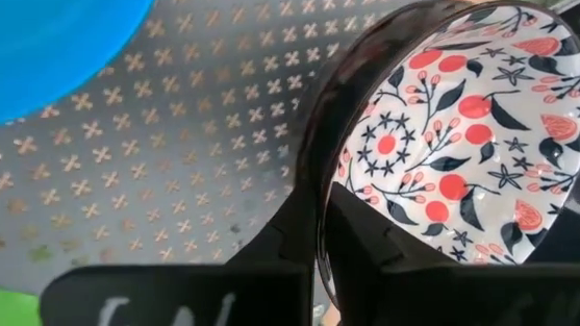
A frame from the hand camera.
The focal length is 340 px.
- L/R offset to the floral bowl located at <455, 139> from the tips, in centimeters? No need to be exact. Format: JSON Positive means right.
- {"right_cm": 7}
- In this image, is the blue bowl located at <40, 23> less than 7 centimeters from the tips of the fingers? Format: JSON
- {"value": false}
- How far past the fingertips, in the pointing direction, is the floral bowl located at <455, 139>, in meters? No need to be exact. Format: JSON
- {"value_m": 0.05}
